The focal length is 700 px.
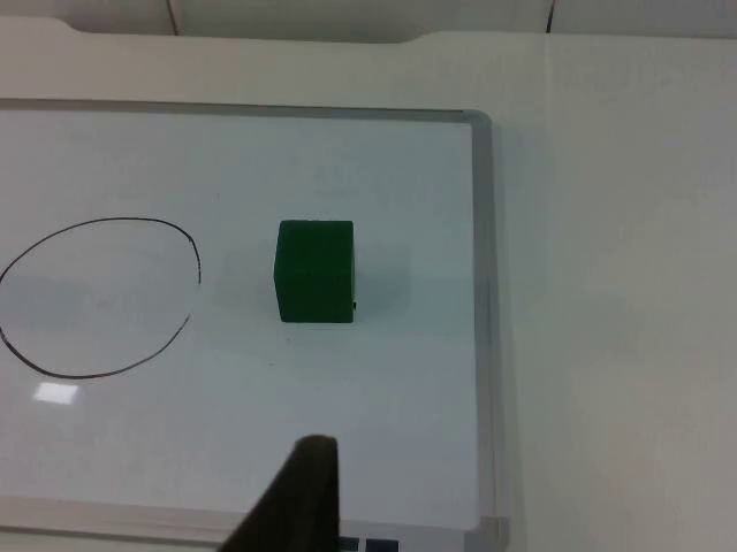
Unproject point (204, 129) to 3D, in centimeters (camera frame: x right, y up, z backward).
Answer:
(-14.1, 14.5, -61.2)

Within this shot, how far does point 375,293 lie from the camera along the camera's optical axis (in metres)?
0.49

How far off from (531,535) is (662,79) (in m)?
0.46

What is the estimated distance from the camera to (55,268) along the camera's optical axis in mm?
511

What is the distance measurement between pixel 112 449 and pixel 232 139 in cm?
29.2

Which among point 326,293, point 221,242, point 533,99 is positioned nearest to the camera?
point 326,293

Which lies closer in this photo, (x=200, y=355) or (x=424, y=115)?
(x=200, y=355)

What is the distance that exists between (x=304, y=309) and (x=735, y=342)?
28.0cm

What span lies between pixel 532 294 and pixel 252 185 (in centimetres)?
23.7

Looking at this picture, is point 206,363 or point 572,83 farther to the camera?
point 572,83

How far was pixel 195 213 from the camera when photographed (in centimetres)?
54.5

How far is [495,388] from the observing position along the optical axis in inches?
17.25

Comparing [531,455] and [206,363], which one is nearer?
[531,455]

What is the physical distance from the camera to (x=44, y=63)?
693 mm

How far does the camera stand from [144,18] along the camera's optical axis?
2.484 ft

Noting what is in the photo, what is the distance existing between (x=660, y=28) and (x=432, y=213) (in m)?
0.36

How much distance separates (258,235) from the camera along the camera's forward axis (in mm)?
528

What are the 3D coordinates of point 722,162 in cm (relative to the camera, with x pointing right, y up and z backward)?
(28.6, 10.8, -57.1)

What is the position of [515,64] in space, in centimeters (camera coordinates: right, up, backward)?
(14.0, 22.0, -67.0)

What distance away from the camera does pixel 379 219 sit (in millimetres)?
536

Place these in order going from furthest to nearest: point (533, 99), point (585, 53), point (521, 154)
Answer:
point (585, 53), point (533, 99), point (521, 154)

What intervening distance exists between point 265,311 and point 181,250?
9.0 centimetres

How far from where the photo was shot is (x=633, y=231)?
0.53 metres
